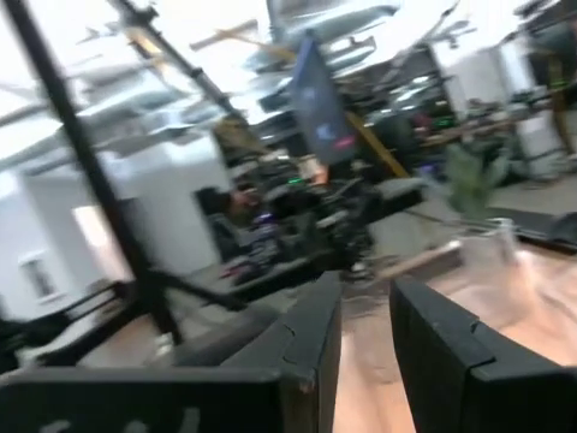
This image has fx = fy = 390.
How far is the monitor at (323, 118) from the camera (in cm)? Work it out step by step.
Actual size: about 37.9 cm
Opposite edges: (297, 57), (342, 162)
Size in the image = sqrt((342 - 297)^2 + (162 - 57)^2) = 114 px
Depth = focal length * actual size / size in the image = 390 * 37.9 / 114 = 129.7 cm
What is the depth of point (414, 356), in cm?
8.5
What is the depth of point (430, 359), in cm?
7.5
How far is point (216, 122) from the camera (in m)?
5.065
